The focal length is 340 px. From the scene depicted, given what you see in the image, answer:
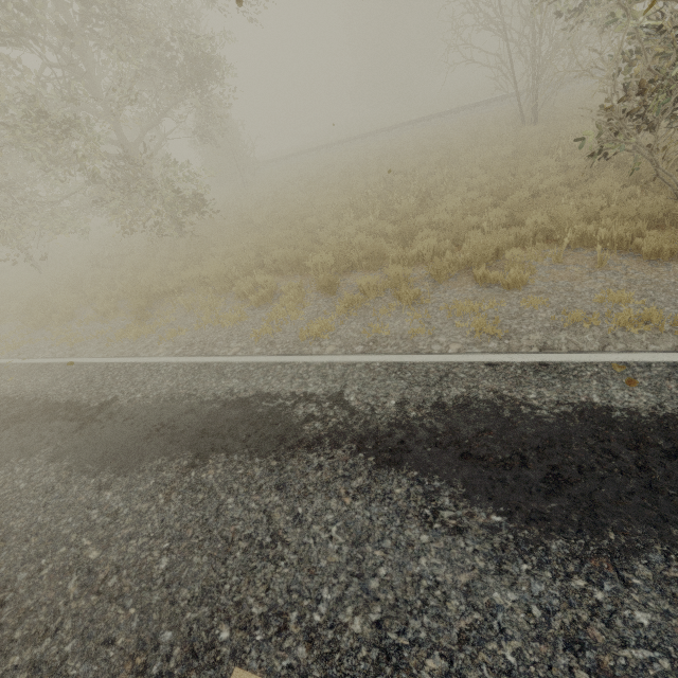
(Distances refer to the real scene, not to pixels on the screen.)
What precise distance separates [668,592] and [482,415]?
1783mm

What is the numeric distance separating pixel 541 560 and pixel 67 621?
3.98 metres

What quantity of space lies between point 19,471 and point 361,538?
16.7 feet

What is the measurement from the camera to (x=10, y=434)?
568 centimetres

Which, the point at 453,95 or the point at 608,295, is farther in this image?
the point at 453,95

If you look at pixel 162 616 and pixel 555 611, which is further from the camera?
pixel 162 616

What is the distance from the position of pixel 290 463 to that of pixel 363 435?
2.84 ft

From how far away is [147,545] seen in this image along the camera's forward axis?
337cm

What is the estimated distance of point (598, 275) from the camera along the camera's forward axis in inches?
218

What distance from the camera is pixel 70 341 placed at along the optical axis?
884cm

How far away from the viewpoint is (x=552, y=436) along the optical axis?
10.7ft

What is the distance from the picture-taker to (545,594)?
231cm

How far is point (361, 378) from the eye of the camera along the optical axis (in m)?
4.69

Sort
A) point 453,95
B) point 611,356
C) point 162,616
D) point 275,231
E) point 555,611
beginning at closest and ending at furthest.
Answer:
point 555,611, point 162,616, point 611,356, point 275,231, point 453,95

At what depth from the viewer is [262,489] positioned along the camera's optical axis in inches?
140

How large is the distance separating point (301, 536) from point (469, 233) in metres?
7.20

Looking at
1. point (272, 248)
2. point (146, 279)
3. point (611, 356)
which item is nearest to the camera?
point (611, 356)

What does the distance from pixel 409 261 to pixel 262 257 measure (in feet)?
16.2

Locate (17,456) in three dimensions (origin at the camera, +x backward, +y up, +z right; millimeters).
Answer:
(-5129, -1771, -4864)

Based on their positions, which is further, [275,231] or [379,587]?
[275,231]

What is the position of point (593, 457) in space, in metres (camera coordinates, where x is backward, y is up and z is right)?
(-3.00, -1.05, 2.26)

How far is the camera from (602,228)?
21.1 feet

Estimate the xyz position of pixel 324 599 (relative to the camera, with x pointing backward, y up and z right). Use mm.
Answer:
(-2617, -2008, -110)
